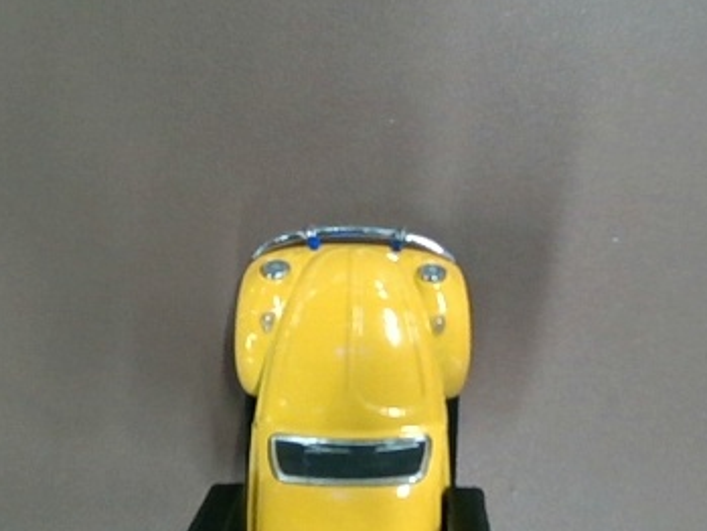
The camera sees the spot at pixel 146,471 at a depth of 6.9 in.
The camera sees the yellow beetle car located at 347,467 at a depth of 5.5 in.
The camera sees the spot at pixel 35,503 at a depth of 7.0 in.
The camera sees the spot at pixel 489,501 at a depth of 6.9 in.
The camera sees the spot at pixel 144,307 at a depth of 6.8 in.
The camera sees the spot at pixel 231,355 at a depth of 6.8 in.
